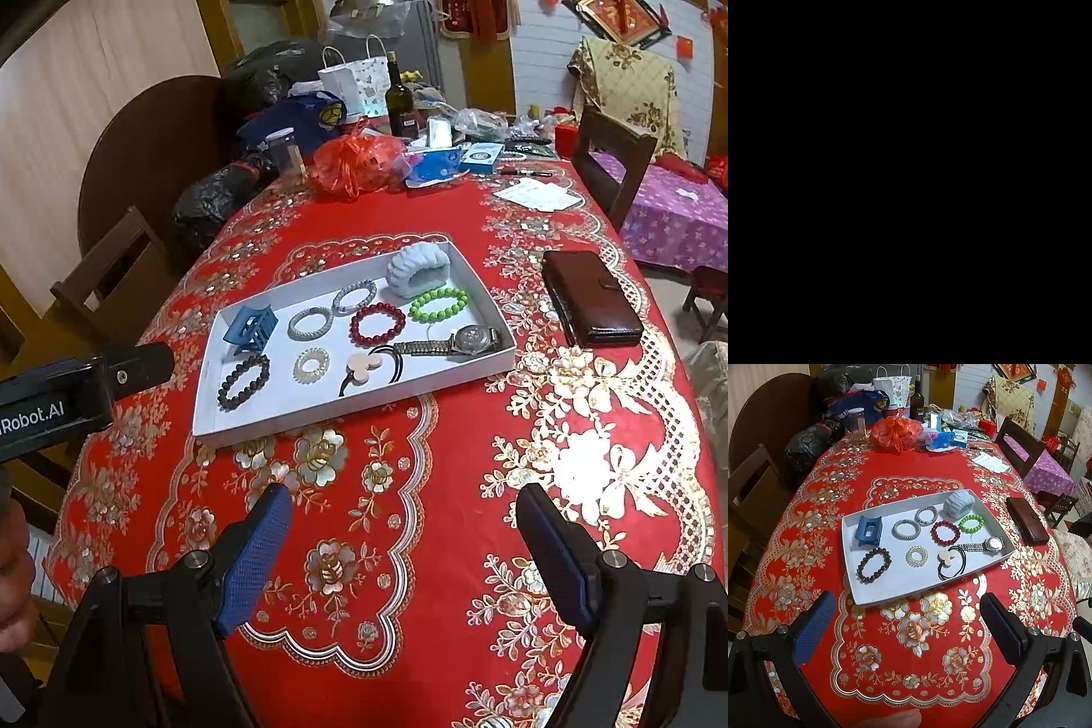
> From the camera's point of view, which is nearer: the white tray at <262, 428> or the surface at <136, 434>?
The white tray at <262, 428>.
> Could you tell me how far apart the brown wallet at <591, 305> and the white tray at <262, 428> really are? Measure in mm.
About 379 mm.
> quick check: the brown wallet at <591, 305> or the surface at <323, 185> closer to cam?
The brown wallet at <591, 305>.
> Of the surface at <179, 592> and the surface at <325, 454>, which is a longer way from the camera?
The surface at <325, 454>.
